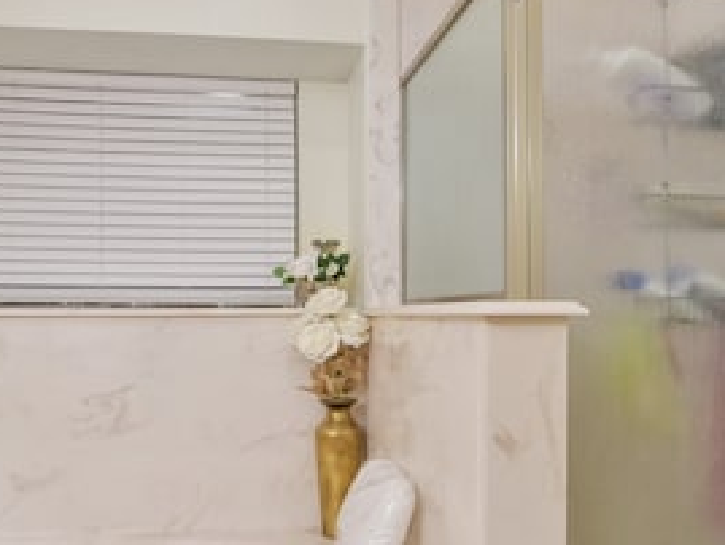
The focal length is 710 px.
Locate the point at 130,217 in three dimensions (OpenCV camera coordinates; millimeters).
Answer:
(-750, -174, 2238)

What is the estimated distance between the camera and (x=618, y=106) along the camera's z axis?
1.50 meters

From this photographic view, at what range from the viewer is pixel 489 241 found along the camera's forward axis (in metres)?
1.54

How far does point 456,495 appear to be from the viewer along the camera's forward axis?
47.2 inches

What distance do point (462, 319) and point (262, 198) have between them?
49.9 inches

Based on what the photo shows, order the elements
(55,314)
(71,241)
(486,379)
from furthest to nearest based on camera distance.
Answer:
1. (71,241)
2. (55,314)
3. (486,379)

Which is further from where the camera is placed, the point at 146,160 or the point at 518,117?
the point at 146,160

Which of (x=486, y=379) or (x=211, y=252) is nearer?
(x=486, y=379)

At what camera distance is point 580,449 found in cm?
145

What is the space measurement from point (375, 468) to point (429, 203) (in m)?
0.75

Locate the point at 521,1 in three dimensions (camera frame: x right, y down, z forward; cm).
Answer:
(31, -54, 145)

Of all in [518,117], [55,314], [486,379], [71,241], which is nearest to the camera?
[486,379]

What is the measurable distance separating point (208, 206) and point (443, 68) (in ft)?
2.92

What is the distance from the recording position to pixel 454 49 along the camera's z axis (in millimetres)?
1767

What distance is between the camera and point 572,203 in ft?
4.79

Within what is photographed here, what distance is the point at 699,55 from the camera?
5.03ft

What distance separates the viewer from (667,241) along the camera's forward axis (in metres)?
1.50

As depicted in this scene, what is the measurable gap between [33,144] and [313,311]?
3.57 ft

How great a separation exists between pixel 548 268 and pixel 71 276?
150 centimetres

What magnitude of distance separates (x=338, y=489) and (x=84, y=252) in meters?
1.10

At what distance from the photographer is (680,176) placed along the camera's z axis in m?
1.51

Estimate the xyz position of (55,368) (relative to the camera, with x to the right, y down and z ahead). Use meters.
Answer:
(-0.84, 0.26, 1.86)

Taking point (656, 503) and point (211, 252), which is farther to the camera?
point (211, 252)
